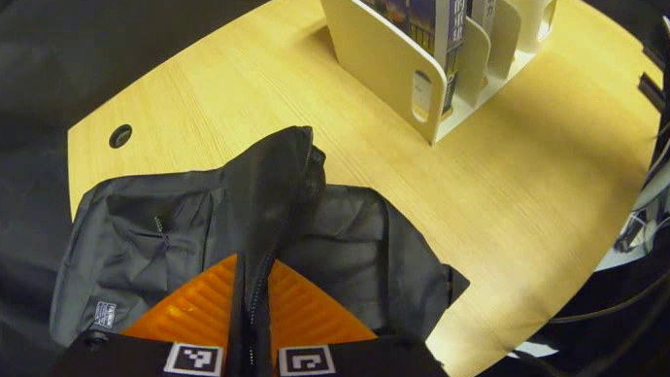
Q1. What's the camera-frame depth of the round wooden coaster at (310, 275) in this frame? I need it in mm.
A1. not in frame

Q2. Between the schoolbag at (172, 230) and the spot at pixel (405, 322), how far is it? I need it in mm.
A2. 271 millimetres

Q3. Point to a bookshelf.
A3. (385, 65)

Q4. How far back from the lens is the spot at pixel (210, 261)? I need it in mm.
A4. 298 millimetres

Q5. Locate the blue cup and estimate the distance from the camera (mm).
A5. not found

